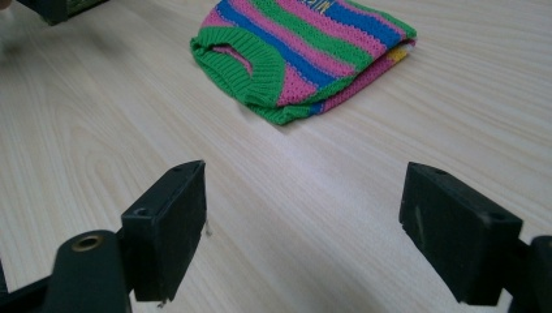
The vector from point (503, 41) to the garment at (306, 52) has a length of 6 inches.
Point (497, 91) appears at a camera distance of 7 inches.
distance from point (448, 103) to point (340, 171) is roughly 3 inches
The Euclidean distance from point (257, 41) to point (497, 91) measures 7 inches.
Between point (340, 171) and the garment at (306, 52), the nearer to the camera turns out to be point (340, 171).
